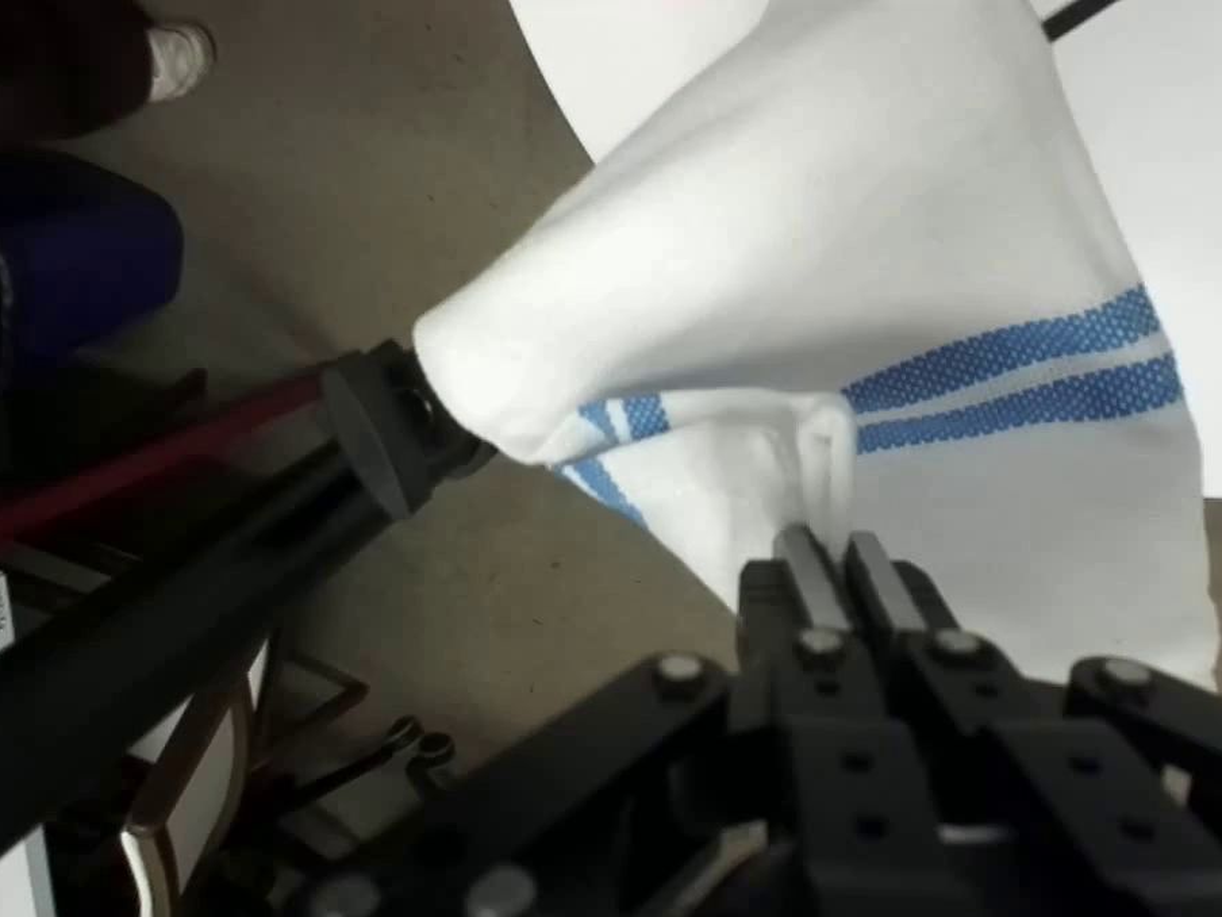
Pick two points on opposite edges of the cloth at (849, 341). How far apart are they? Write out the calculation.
Actual size ≈ 14.3 cm
Edge pixels: (415, 341), (1165, 341)
Apparent size = 1165 - 415 = 750 px
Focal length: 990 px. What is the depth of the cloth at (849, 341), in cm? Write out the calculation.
Depth = focal length · actual size / apparent size = 990 · 14.3 / 750 = 18.9 cm
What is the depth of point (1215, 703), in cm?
11.7
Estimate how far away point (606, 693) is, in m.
0.117
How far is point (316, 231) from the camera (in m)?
1.582
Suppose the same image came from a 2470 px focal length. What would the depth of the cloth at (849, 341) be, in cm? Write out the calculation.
Depth = focal length · actual size / apparent size = 2470 · 14.3 / 750 = 47.1 cm
